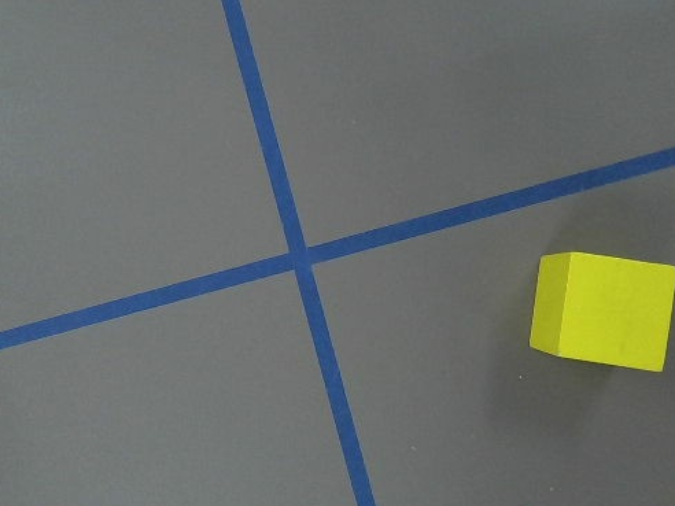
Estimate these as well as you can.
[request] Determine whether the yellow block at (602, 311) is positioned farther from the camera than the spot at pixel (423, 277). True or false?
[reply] False
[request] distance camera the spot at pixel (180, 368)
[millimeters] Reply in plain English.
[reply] In camera coordinates, the spot at pixel (180, 368) has a depth of 360 mm.
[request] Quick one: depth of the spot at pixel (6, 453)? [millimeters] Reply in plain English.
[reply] Looking through the camera, the spot at pixel (6, 453) is about 359 mm away.
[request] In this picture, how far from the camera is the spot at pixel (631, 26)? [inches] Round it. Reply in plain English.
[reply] The depth of the spot at pixel (631, 26) is 14 in.
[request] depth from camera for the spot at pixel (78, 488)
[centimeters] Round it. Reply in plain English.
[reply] The camera is separated from the spot at pixel (78, 488) by 36 cm.
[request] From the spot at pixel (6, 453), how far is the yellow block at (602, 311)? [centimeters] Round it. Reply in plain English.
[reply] As the crow flies, the spot at pixel (6, 453) to the yellow block at (602, 311) is 33 cm.
